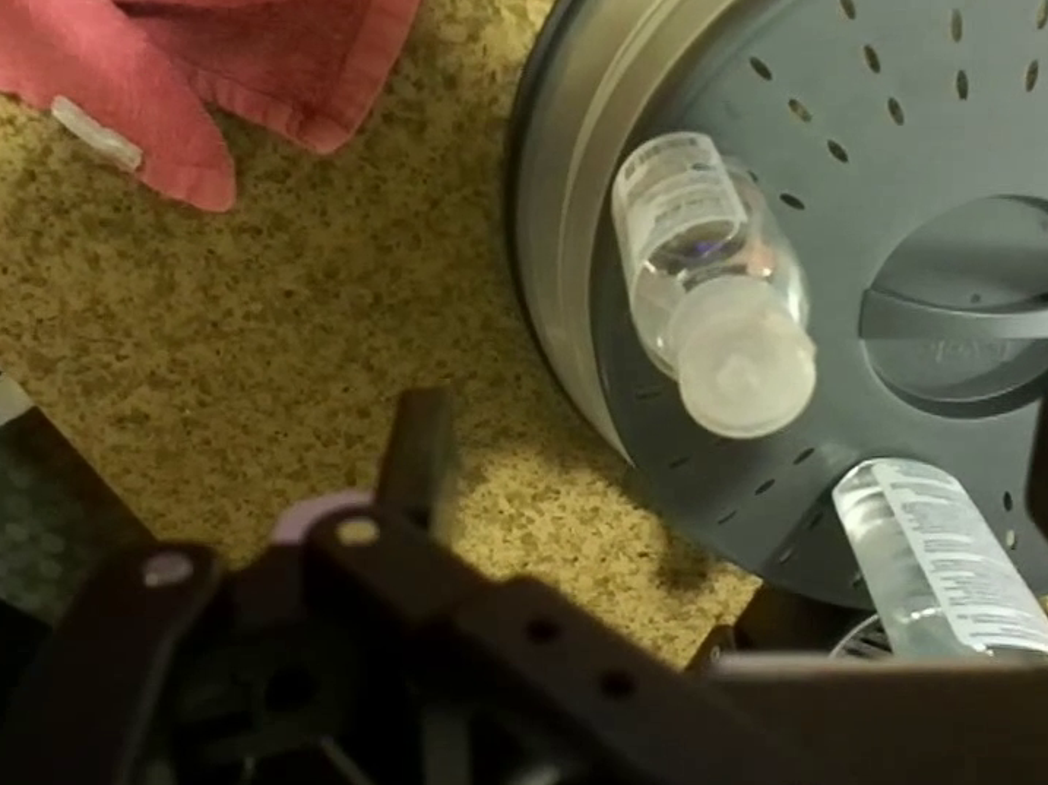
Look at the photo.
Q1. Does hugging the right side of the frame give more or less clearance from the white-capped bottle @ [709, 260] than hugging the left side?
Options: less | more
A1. less

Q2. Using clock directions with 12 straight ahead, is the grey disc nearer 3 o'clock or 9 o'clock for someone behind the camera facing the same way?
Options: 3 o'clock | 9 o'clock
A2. 3 o'clock

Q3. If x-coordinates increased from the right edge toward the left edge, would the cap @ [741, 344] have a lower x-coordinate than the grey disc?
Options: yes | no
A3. no

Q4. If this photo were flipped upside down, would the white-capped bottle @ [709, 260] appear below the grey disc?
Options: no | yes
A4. no

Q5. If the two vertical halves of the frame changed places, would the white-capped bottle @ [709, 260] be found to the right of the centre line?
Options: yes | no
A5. no

